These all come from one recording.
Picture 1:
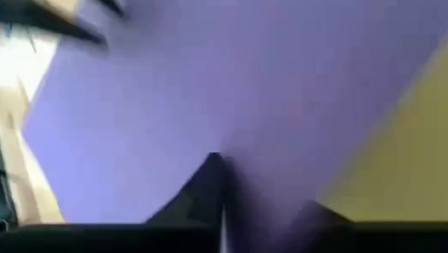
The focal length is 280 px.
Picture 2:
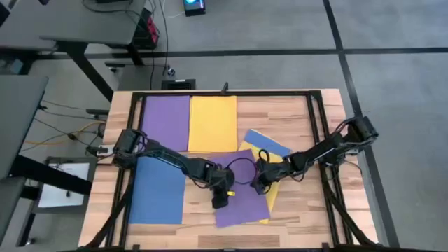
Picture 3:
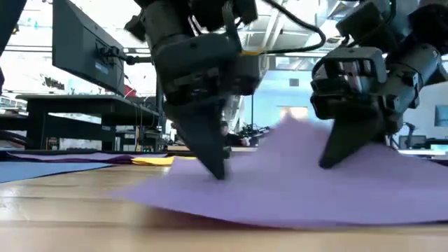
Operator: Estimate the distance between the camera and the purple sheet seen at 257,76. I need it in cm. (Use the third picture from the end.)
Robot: roughly 10.8 centimetres
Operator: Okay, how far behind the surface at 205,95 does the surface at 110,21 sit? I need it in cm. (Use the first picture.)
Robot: roughly 4.9 centimetres
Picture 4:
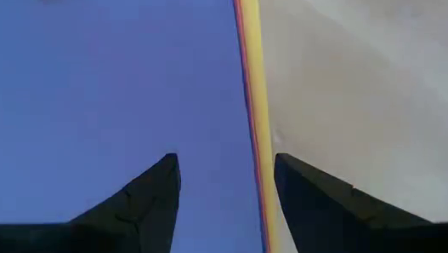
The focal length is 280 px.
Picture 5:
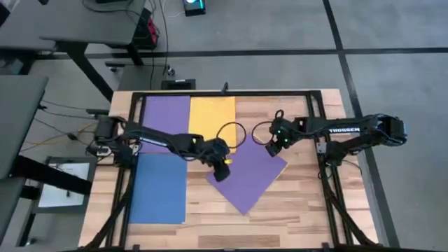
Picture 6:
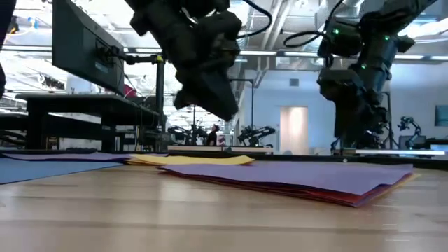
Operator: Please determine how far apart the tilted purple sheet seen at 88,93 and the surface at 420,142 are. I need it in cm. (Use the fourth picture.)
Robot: roughly 19.1 centimetres
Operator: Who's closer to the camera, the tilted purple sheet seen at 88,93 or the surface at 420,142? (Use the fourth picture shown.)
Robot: the surface at 420,142
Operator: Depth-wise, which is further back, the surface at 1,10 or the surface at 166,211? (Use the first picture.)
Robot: the surface at 1,10
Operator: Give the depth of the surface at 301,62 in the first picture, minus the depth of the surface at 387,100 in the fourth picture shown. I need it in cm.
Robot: -4.1 centimetres
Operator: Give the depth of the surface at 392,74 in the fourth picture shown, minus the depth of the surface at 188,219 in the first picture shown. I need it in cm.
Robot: 8.1 centimetres
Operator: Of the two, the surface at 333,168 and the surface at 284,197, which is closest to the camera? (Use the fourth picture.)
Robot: the surface at 284,197
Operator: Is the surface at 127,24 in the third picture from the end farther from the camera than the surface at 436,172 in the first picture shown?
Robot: yes
